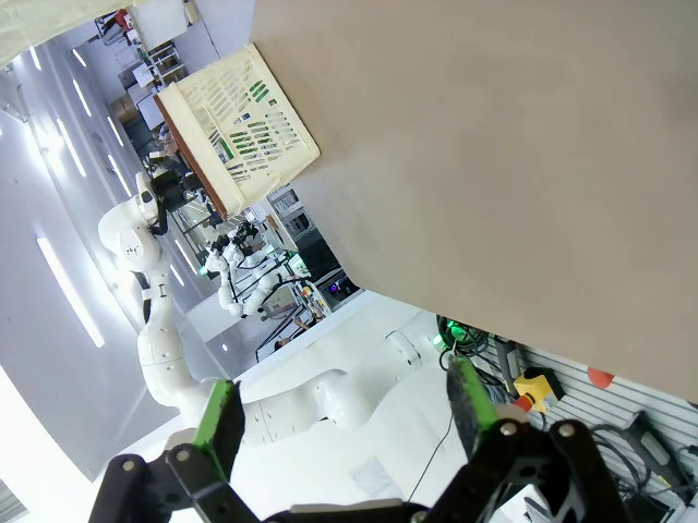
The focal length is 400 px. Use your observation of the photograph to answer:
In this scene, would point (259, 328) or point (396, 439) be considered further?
point (259, 328)

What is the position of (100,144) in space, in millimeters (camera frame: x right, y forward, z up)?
(-4528, 5905, 2274)

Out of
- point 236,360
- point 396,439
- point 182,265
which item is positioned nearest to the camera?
point 396,439

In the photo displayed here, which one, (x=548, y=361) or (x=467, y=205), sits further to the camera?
(x=548, y=361)

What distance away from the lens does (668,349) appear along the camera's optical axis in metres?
0.234

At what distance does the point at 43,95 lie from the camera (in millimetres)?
4282

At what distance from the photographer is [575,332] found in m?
0.345

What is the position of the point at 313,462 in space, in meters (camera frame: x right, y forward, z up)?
(-0.200, 2.034, -1.099)

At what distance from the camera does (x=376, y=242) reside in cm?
72.8

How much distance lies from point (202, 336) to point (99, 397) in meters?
4.369

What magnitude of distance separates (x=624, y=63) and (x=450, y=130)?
0.646ft

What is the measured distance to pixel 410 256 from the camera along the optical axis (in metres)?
0.619

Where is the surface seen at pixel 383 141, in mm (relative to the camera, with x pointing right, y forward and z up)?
(43, 473, 160)

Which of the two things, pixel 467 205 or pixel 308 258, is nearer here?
pixel 467 205

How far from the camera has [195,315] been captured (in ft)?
22.242

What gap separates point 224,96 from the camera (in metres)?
0.613

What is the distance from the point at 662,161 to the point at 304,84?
0.521 meters

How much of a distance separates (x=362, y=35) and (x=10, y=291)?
3.016 m

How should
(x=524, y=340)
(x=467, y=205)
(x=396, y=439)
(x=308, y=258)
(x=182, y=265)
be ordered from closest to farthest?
1. (x=467, y=205)
2. (x=524, y=340)
3. (x=396, y=439)
4. (x=308, y=258)
5. (x=182, y=265)

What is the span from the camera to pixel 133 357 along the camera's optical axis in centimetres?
368.3

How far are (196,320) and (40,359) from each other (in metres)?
4.806

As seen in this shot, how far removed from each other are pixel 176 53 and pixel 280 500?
244.82 inches

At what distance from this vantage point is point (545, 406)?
70.1cm
